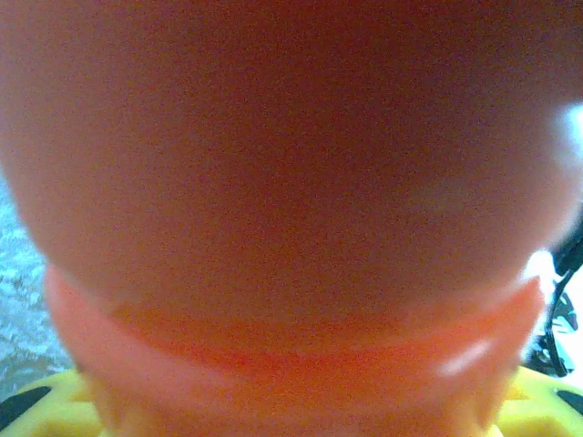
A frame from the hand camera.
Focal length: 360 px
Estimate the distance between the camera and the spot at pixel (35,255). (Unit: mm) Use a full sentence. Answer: From the viewpoint of this photo, the spot at pixel (35,255) is 307mm away.
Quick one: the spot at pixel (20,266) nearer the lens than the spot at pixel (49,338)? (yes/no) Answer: no
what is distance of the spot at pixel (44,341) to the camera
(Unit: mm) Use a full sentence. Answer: Looking through the camera, the spot at pixel (44,341) is about 248mm away.
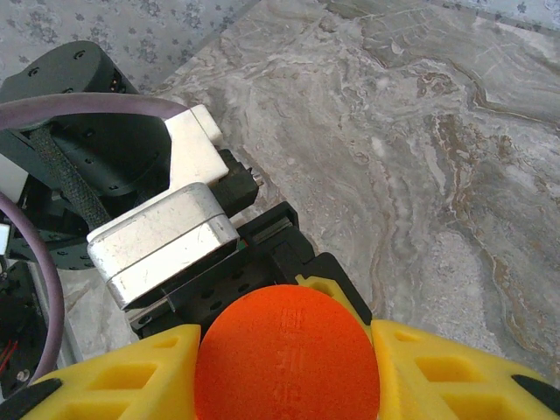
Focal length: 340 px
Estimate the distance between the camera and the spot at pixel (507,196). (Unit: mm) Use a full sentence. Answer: From the viewpoint of this photo, the spot at pixel (507,196) is 352mm away.
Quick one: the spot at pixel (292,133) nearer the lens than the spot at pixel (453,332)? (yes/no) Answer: no
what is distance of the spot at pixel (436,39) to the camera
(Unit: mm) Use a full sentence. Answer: Looking through the camera, the spot at pixel (436,39) is about 487mm away.
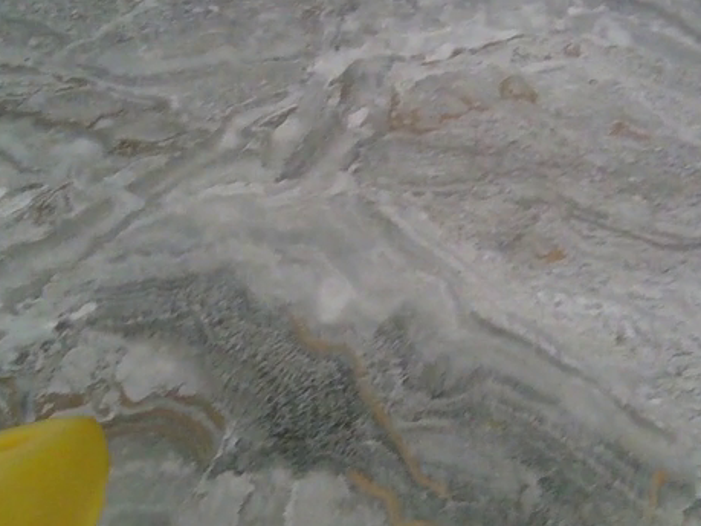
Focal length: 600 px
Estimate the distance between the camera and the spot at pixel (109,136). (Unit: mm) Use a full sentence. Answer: From the viewpoint of this photo, the spot at pixel (109,136) is 223mm away.
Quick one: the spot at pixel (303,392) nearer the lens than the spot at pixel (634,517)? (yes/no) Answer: no
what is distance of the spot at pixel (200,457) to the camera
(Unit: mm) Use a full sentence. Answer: Looking through the camera, the spot at pixel (200,457) is about 155mm away.
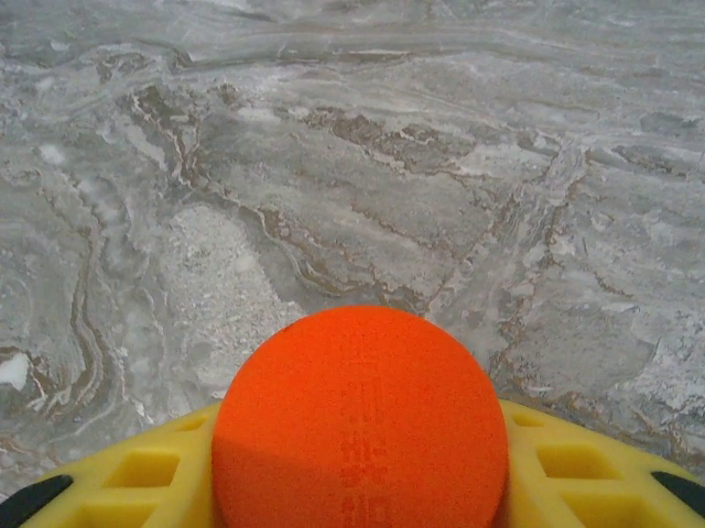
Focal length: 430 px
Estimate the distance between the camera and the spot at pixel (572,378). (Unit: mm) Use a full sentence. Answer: From the viewpoint of this photo, the spot at pixel (572,378) is 184mm away.
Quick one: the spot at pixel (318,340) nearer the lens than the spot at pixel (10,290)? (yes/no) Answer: yes
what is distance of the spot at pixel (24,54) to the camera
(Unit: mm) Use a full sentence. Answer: Looking through the camera, the spot at pixel (24,54) is about 419mm away.
